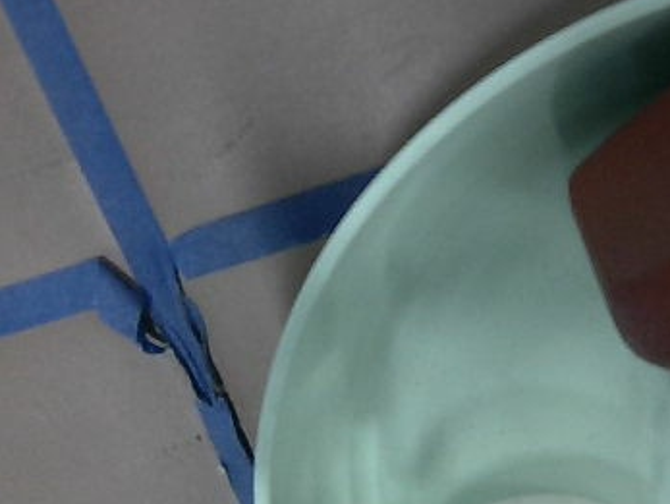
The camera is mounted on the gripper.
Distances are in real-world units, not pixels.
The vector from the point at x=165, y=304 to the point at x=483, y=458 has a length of 72 mm.
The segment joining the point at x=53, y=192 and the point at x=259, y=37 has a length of 52 mm.
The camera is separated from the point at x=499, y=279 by 166 mm.
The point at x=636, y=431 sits 172 mm from the camera.
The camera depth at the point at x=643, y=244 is 123 mm.
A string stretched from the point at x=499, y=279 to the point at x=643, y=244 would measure 45 mm.
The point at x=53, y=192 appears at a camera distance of 183 mm.
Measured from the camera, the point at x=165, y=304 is 186 mm away.
